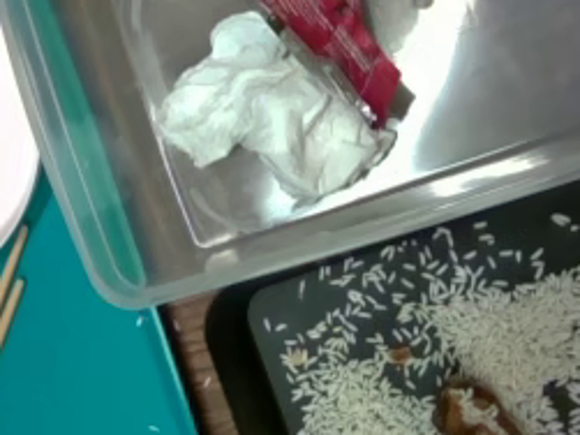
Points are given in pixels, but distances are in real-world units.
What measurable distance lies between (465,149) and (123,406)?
22.3 cm

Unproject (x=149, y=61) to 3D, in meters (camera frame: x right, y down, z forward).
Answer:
(-0.075, -0.083, 0.390)

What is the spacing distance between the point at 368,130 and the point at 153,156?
0.379 feet

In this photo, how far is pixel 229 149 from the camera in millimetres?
367

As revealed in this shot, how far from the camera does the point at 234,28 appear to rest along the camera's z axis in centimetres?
36.1

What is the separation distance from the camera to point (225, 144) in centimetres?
36.6

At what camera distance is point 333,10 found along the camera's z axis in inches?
13.37

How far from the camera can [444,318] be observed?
0.372 metres

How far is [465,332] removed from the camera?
1.215 ft

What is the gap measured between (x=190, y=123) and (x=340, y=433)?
171 millimetres

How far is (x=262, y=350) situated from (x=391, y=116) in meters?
0.133

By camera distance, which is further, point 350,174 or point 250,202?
point 250,202

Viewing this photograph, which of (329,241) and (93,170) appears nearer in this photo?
(329,241)

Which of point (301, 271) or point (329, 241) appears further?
point (301, 271)

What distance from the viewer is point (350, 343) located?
382mm

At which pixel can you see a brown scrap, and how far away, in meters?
(479, 429), 0.353 meters

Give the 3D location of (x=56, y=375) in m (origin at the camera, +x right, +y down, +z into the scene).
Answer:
(-0.134, 0.091, 0.418)

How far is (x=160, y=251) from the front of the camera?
1.282ft
